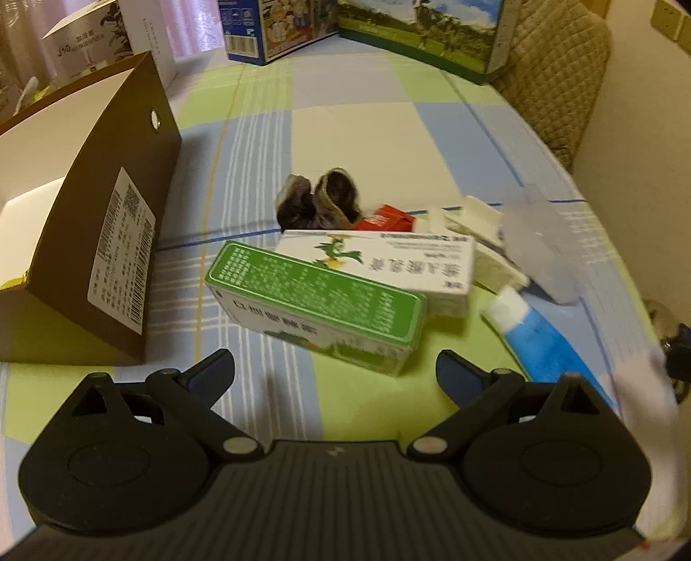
From the camera's point of view, is the spot at pixel [165, 237] more than 0.44 metres away? Reply YES or NO.
Answer: NO
From where the camera stands, is the spot at pixel [259, 52] or the spot at pixel [280, 348] closer?
Answer: the spot at pixel [280, 348]
Figure out whether the spot at pixel [535, 67] or the spot at pixel [315, 193] is nearer the camera.
Answer: the spot at pixel [315, 193]
